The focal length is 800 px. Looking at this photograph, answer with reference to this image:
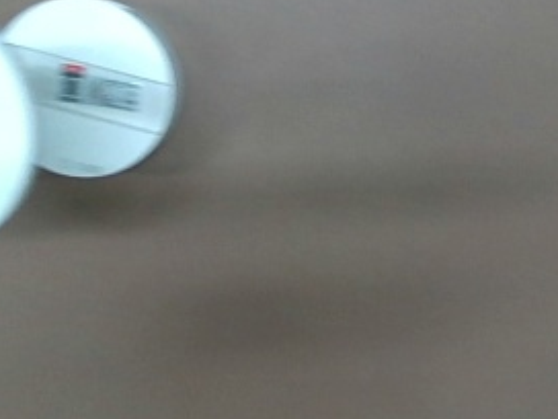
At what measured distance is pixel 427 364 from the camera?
1.969 feet

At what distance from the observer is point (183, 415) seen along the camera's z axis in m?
0.617

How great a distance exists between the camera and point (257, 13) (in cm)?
54.1

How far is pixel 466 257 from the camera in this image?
579 mm

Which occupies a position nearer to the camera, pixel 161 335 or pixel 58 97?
pixel 58 97

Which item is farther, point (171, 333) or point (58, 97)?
point (171, 333)

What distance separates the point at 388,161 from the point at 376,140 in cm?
1.7

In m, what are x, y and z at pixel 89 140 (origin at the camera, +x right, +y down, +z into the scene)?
(-0.126, -0.046, 0.538)

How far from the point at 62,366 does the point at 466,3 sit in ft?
1.301

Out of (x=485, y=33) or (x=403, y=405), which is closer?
(x=485, y=33)

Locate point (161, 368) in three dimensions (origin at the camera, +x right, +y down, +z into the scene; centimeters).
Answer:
(-8.8, 11.9, 60.8)

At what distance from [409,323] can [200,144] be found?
203 mm

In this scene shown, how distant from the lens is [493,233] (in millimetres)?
573

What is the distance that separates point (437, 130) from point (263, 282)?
0.168 meters

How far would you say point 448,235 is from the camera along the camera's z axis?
1.886ft

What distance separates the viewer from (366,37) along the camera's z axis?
543mm

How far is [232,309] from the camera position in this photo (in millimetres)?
594

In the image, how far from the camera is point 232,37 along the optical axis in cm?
54.6

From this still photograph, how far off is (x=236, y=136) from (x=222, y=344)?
0.157m

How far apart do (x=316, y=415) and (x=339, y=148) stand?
0.208 meters

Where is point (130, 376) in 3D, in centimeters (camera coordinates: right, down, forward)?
(-11.1, 12.6, 61.1)
